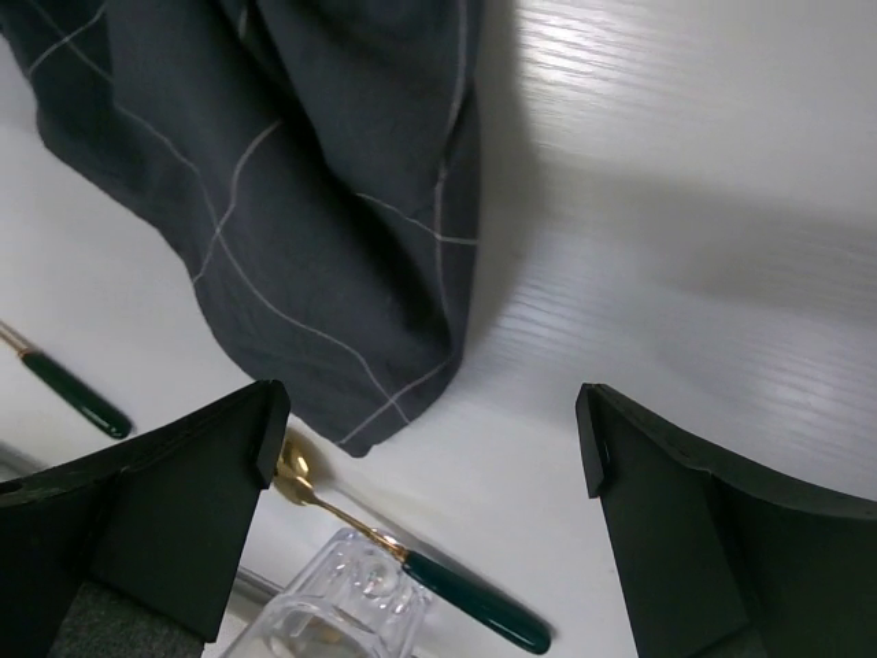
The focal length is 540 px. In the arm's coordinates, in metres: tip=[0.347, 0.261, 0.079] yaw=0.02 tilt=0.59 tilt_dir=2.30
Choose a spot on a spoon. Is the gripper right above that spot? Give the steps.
Spoon: at (483, 603)
Spot straight below the gripper: (497, 317)
Gap right in the picture ≈ -0.002 m
Gap up in the picture ≈ -0.154 m
Picture right, in the arm's axes = (cos(yaw), sin(yaw)) = (cos(0.02), sin(0.02)) = (1.000, 0.020)
Picture up, in the arm's axes = (-sin(yaw), cos(yaw)) = (-0.020, 1.000)
Move = gap right * picture right + gap up * picture up = -0.002 * (1.000, 0.020) + (-0.154) * (-0.020, 1.000) = (0.001, -0.154) m
Target = tip + move = (0.347, 0.261) + (0.001, -0.154) = (0.348, 0.107) m
Length of the move = sqrt(0.001^2 + (-0.154)^2) = 0.154 m
Lined up (within 0.02 m)? 0.154 >= 0.02, so no
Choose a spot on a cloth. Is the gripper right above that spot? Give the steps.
Cloth: at (291, 137)
Spot straight below the gripper: (497, 317)
Gap right in the picture ≈ -0.064 m
Gap up in the picture ≈ 0.062 m
Picture right, in the arm's axes = (cos(yaw), sin(yaw)) = (cos(0.02), sin(0.02)) = (1.000, 0.020)
Picture up, in the arm's axes = (-sin(yaw), cos(yaw)) = (-0.020, 1.000)
Move = gap right * picture right + gap up * picture up = -0.064 * (1.000, 0.020) + 0.062 * (-0.020, 1.000) = (-0.065, 0.061) m
Target = tip + move = (0.347, 0.261) + (-0.065, 0.061) = (0.282, 0.322) m
Length of the move = sqrt((-0.065)^2 + 0.061^2) = 0.089 m
Lined up (within 0.02 m)? 0.089 >= 0.02, so no
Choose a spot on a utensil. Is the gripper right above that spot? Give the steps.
Utensil: at (80, 396)
Spot straight below the gripper: (497, 317)
Gap right in the picture ≈ -0.271 m
Gap up in the picture ≈ -0.101 m
Picture right, in the arm's axes = (cos(yaw), sin(yaw)) = (cos(0.02), sin(0.02)) = (1.000, 0.020)
Picture up, in the arm's axes = (-sin(yaw), cos(yaw)) = (-0.020, 1.000)
Move = gap right * picture right + gap up * picture up = -0.271 * (1.000, 0.020) + (-0.101) * (-0.020, 1.000) = (-0.269, -0.106) m
Target = tip + move = (0.347, 0.261) + (-0.269, -0.106) = (0.078, 0.155) m
Length of the move = sqrt((-0.269)^2 + (-0.106)^2) = 0.289 m
Lined up (within 0.02 m)? 0.289 >= 0.02, so no
